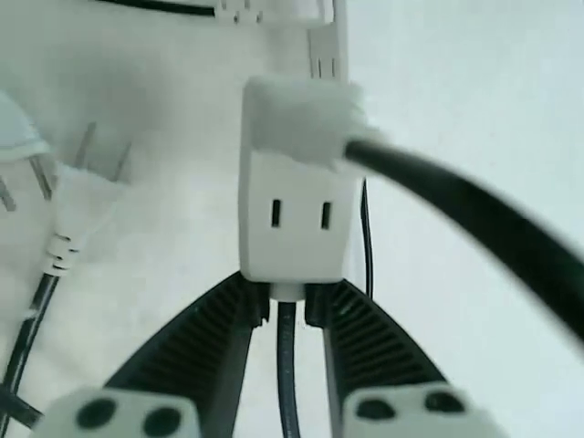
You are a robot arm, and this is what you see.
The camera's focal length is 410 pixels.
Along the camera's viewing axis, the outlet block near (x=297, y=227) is 11 cm out.
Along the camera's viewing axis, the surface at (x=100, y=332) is 16 cm out.
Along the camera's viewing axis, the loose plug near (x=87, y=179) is 14 cm out.
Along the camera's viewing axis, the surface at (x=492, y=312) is 25 cm out.
